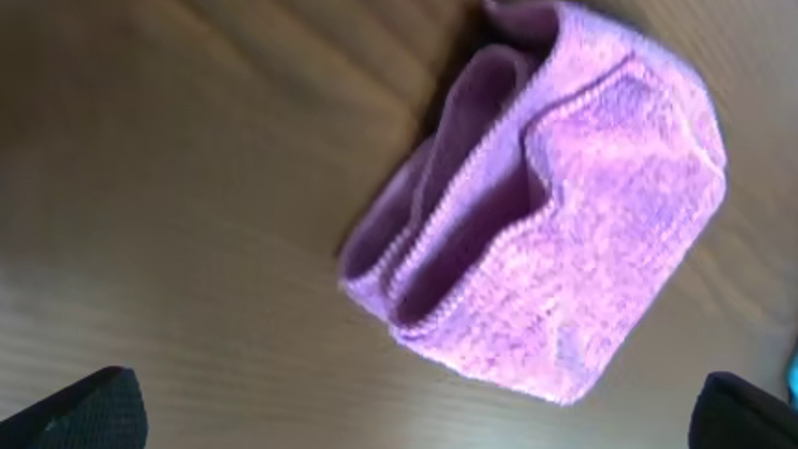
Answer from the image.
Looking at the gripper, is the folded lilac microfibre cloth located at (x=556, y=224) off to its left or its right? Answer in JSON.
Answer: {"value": "right"}
